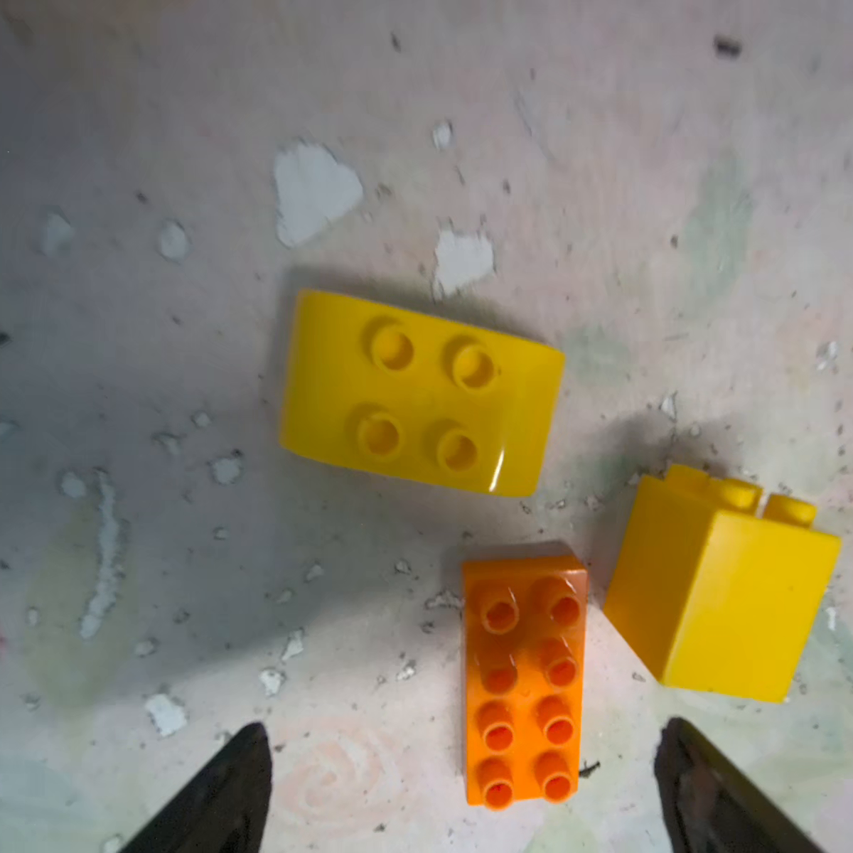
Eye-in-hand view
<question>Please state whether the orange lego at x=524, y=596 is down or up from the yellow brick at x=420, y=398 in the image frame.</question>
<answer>down</answer>
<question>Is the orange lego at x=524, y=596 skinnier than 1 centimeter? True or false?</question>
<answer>false</answer>
